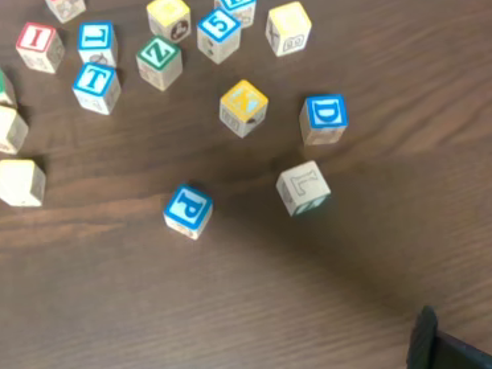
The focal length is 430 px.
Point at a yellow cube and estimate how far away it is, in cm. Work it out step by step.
Location: (288, 21)
Edge pixels: (268, 36), (309, 22)
Apparent size = sqrt((309 - 268)**2 + (36 - 22)**2) = 43 px
True size ~ 3.8 cm
Depth = focal length * true size / apparent size = 430 * 3.8 / 43 = 38.0 cm
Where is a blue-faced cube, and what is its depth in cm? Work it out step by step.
Location: (188, 210)
Edge pixels: (171, 202), (208, 221)
Apparent size = sqrt((208 - 171)**2 + (221 - 202)**2) = 42 px
True size ~ 3.2 cm
Depth = focal length * true size / apparent size = 430 * 3.2 / 42 = 32.8 cm
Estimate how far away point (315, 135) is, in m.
0.365
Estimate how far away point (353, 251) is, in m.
0.353
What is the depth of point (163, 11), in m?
0.394
